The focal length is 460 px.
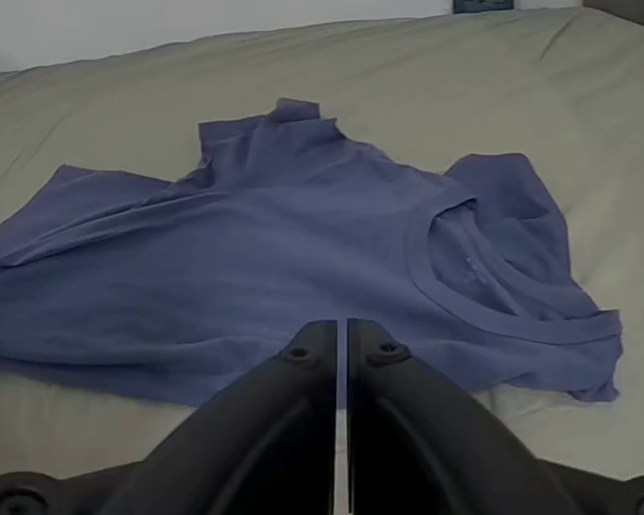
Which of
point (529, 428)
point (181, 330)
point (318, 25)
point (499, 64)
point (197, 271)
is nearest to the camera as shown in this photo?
point (529, 428)

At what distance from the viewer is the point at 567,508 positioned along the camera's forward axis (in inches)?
2.11

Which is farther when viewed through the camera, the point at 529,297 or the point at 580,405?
the point at 529,297

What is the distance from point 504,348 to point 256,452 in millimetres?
262

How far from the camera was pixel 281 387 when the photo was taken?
8.7 centimetres

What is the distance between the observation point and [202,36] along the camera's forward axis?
45.16 inches

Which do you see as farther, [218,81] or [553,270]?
[218,81]

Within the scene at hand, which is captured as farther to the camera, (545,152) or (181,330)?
(545,152)

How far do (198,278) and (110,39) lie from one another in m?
1.120

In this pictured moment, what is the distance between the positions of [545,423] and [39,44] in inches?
61.67

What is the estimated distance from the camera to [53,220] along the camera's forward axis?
0.488 metres

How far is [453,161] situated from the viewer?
481mm

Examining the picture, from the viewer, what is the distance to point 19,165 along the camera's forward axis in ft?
2.023

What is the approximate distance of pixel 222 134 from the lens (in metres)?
0.564

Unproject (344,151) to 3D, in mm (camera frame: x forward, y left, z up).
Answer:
(497, -25, 117)

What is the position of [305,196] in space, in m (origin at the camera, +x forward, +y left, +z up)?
(0.453, 0.017, 0.060)

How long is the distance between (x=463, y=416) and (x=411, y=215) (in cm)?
34.2

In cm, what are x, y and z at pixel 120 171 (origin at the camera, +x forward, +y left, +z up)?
(55.4, 26.3, 10.0)

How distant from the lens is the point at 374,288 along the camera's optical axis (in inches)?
14.05

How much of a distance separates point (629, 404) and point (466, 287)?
0.494 feet

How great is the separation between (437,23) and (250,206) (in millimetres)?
725

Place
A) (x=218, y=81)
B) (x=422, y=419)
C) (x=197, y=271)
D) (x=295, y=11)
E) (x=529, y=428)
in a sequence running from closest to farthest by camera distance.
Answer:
(x=422, y=419) < (x=529, y=428) < (x=197, y=271) < (x=218, y=81) < (x=295, y=11)

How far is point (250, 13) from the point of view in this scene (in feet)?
3.602
